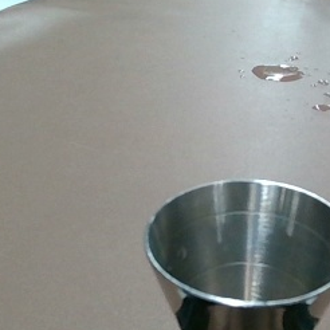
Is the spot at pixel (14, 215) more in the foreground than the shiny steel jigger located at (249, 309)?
no
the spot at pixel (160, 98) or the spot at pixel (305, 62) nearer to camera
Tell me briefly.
The closer one is the spot at pixel (160, 98).
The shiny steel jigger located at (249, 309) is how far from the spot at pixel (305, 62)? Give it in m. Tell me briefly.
My estimate is 0.588 m.
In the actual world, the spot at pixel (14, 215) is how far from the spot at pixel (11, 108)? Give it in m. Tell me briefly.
I get 0.179 m.
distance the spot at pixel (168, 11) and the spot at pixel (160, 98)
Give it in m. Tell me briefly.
Somewhere around 0.401 m.
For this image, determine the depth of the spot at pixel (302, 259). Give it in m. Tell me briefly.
Looks like 0.127 m.
